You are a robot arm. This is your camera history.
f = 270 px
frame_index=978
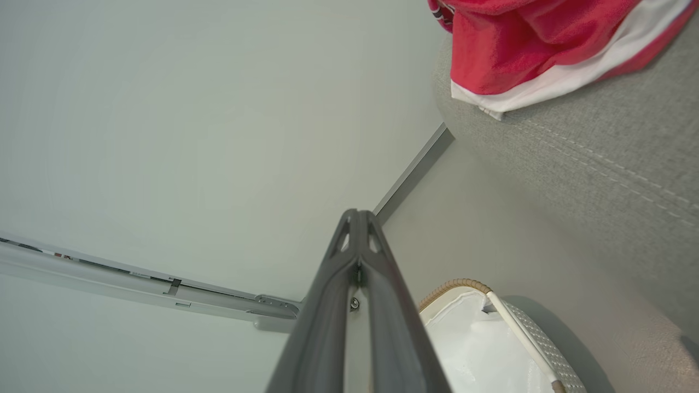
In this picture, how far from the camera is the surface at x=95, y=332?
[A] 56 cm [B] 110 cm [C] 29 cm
[A] 56 cm

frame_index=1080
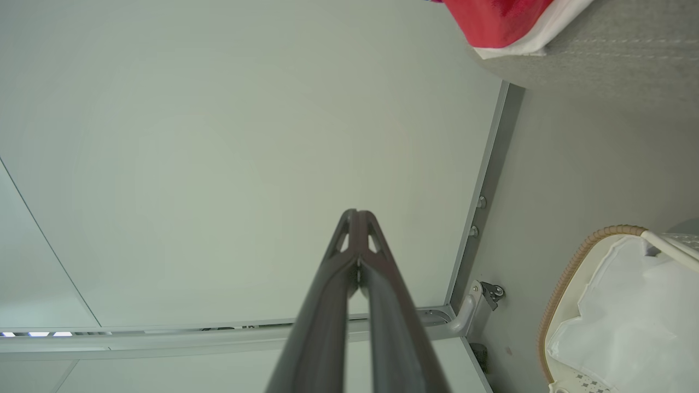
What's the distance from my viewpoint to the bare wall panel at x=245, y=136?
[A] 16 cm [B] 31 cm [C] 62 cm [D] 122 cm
[C] 62 cm

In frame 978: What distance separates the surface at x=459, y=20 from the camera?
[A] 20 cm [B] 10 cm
[A] 20 cm

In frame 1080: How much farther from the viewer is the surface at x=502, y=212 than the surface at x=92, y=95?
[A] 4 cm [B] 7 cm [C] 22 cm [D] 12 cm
[C] 22 cm

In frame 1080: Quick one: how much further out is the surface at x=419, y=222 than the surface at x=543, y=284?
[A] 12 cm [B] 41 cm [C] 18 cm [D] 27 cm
[C] 18 cm

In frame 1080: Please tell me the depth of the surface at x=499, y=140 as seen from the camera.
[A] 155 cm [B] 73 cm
[B] 73 cm

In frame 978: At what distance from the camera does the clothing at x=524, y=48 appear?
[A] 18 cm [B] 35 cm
[A] 18 cm

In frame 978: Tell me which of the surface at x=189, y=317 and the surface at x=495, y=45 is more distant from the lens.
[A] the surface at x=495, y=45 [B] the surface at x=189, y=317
[B] the surface at x=189, y=317

